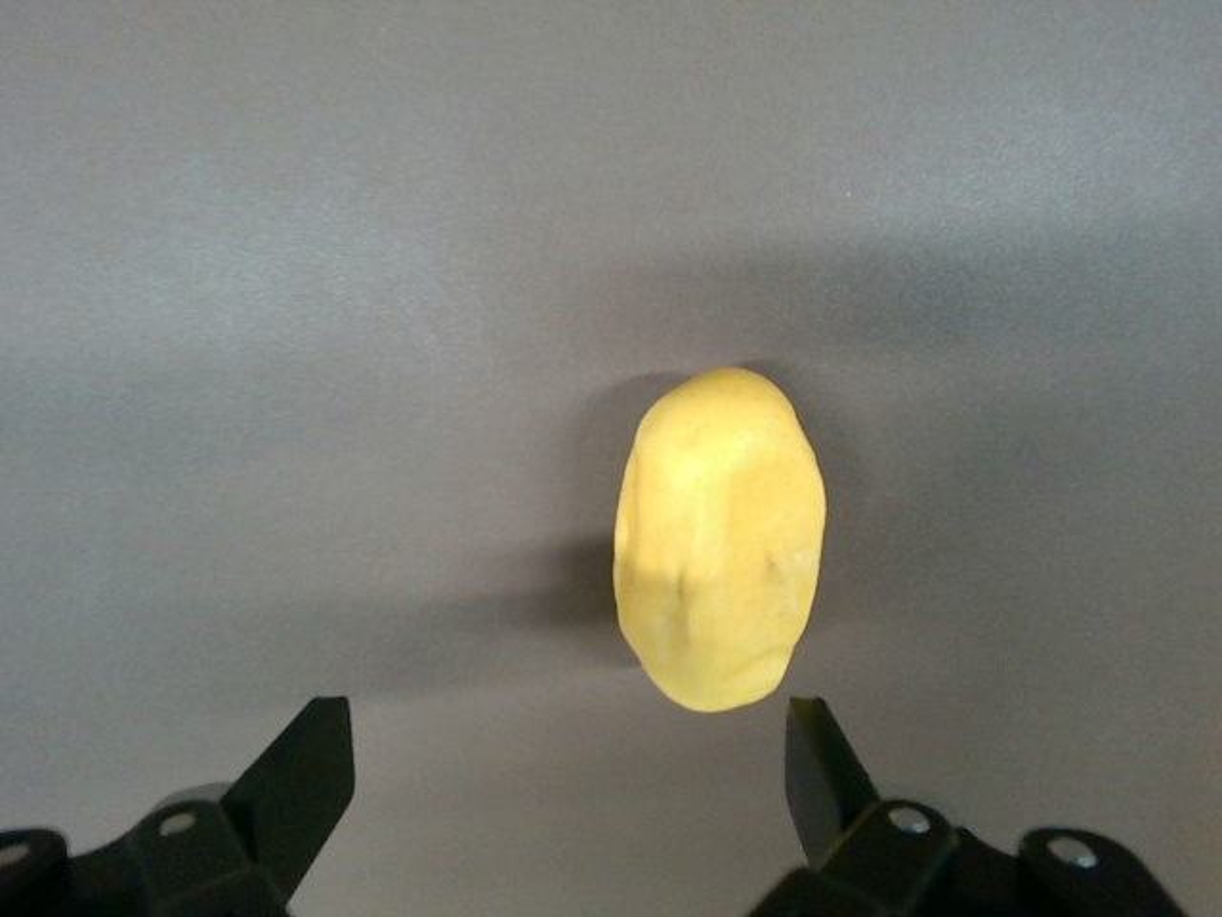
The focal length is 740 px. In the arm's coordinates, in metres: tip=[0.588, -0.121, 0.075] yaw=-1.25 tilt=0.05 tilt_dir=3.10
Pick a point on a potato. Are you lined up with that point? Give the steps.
Potato: at (722, 507)
Going straight down, the gripper lands at: (587, 641)
Offset right in the picture ≈ 0.036 m
Offset up in the picture ≈ 0.050 m
Picture right, in the arm's axes = (cos(yaw), sin(yaw)) = (cos(-1.25), sin(-1.25)) = (0.315, -0.949)
Picture up, in the arm's axes = (-sin(yaw), cos(yaw)) = (0.949, 0.315)
Move = offset right · picture right + offset up · picture up = 0.036 · (0.315, -0.949) + 0.050 · (0.949, 0.315) = (0.059, -0.018) m
Target = tip + move = (0.588, -0.121) + (0.059, -0.018) = (0.647, -0.139) m
Distance to move = √(0.059² + (-0.018)²) = 0.062 m
Lined up (within 0.02 m)? 0.062 ≥ 0.02, so no
